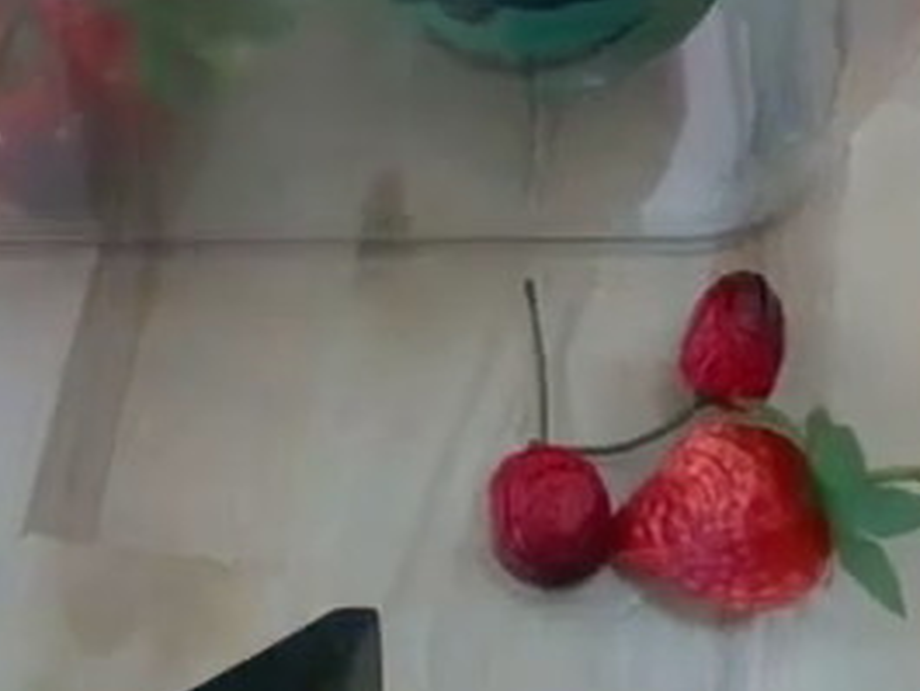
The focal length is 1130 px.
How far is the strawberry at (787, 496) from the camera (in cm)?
18.6
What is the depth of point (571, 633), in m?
0.19
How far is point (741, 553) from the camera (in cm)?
17.2
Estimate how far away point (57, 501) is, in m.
0.19
